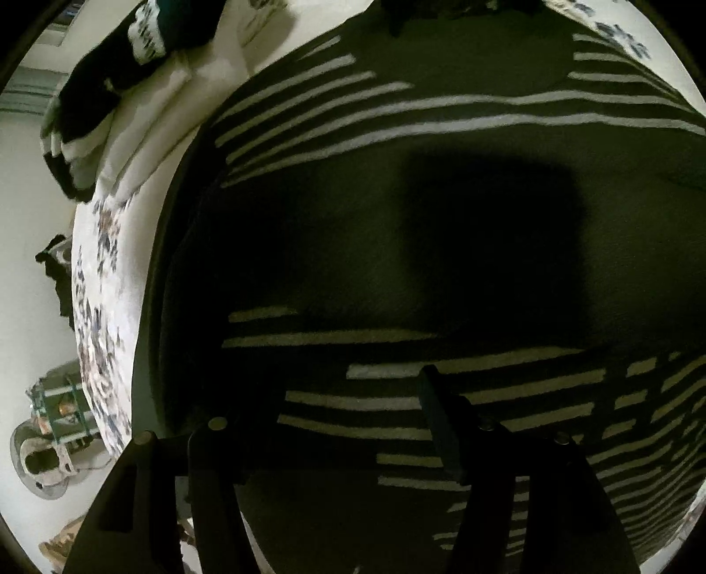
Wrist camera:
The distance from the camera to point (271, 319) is 172 mm.
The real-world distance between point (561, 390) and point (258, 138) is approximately 263 mm.
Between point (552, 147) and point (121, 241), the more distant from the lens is point (121, 241).
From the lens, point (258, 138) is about 167 mm away.
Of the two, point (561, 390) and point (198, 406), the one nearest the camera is point (561, 390).
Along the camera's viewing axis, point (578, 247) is 108 mm out.
